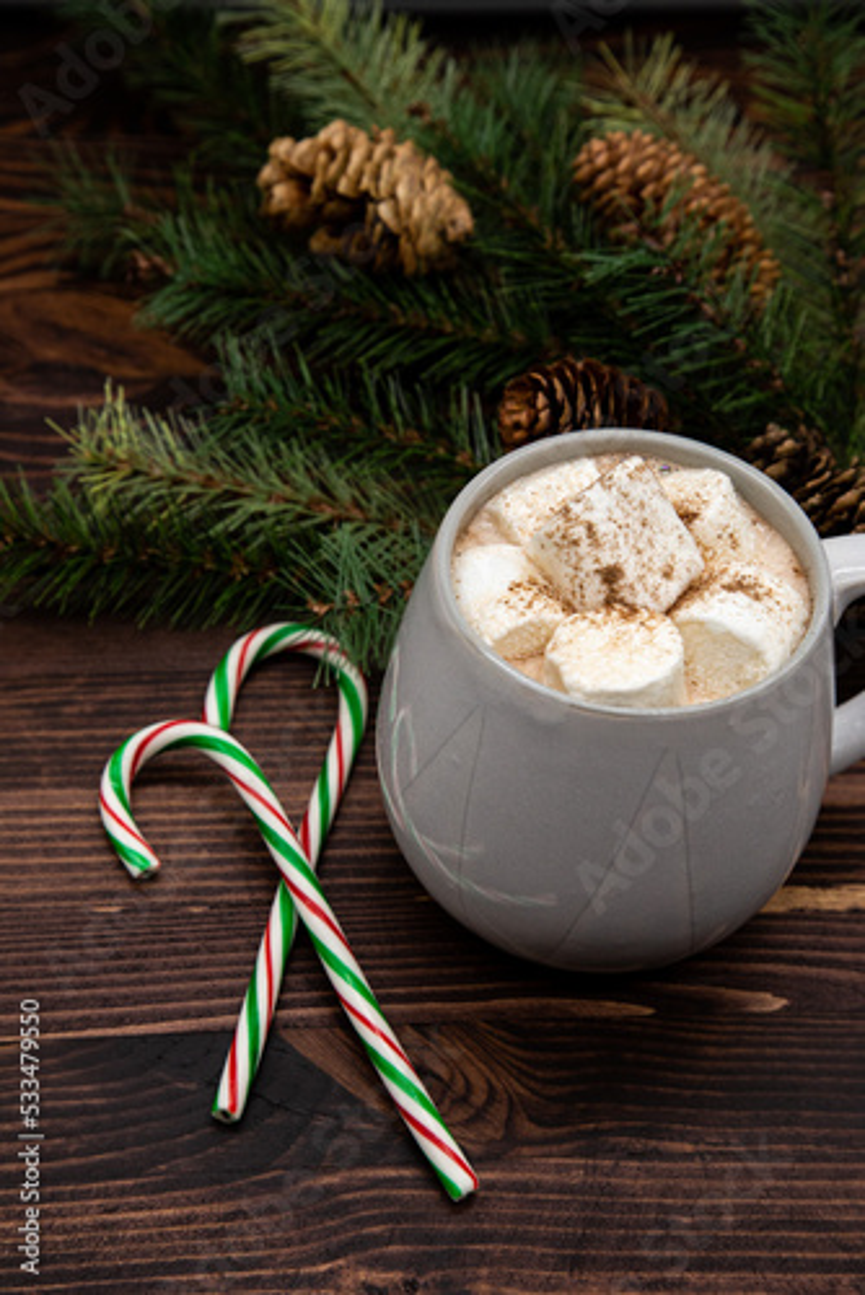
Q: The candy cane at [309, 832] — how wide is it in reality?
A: 4.1 cm.
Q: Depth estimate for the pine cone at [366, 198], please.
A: 59.5 cm.
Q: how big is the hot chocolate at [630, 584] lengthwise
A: 7.8 cm.
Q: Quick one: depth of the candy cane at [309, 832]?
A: 52.9 cm.
